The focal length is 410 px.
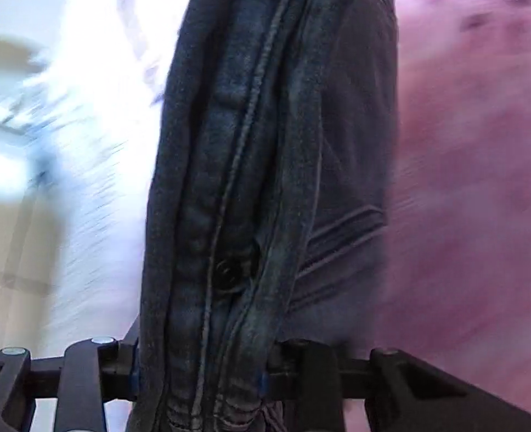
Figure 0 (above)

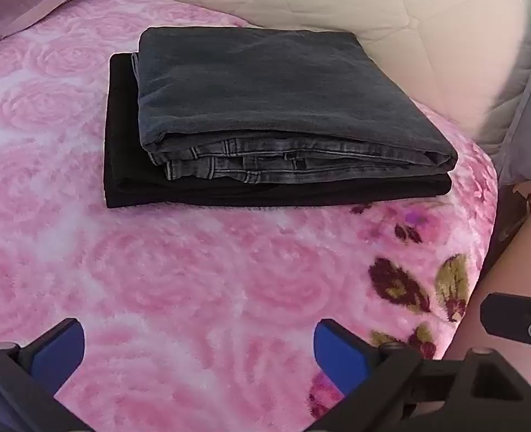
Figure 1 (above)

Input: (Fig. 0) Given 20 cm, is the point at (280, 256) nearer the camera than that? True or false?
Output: True.
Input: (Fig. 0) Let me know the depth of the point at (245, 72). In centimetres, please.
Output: Approximately 9.8 cm.
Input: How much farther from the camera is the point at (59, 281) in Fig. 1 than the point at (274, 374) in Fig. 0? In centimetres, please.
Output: 20.0 cm.
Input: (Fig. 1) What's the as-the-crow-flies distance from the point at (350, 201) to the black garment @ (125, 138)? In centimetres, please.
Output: Approximately 22.4 cm.
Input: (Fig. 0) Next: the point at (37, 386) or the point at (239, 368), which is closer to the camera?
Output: The point at (37, 386).
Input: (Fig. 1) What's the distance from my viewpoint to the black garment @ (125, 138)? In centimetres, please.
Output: Approximately 37.5 cm.
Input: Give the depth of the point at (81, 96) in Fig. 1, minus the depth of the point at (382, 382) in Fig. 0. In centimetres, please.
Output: 37.6 cm.
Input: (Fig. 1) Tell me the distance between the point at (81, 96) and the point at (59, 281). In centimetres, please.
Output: Approximately 26.7 cm.
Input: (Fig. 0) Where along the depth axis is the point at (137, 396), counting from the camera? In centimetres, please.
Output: Approximately 9.8 cm.
